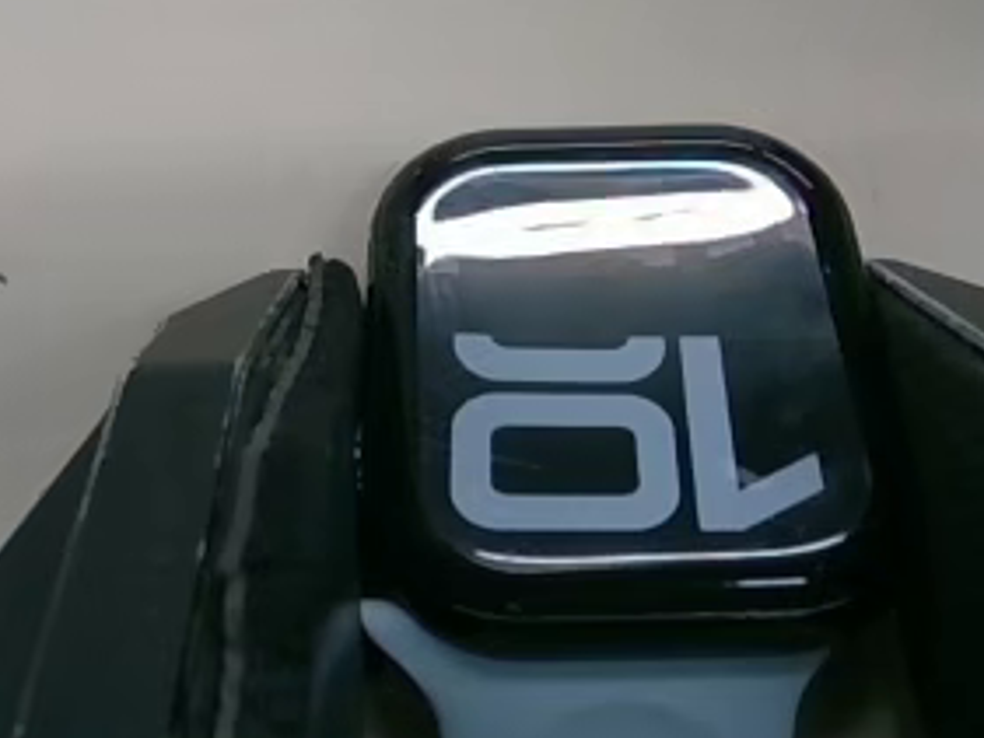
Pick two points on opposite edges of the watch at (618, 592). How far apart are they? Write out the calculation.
Physical size ≈ 3.0 cm
Opposite edges: (372, 592), (866, 592)
Apparent size = 866 − 372 = 494 px
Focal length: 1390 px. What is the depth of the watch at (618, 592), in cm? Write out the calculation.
Depth = focal length × physical size ÷ apparent size = 1390 × 3.0 ÷ 494 = 8.4 cm
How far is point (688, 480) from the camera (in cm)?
8.6
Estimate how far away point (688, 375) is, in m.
0.091
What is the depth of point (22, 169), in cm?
11.1
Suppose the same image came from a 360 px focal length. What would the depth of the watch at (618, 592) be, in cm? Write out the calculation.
Depth = focal length × physical size ÷ apparent size = 360 × 3.0 ÷ 494 = 2.2 cm
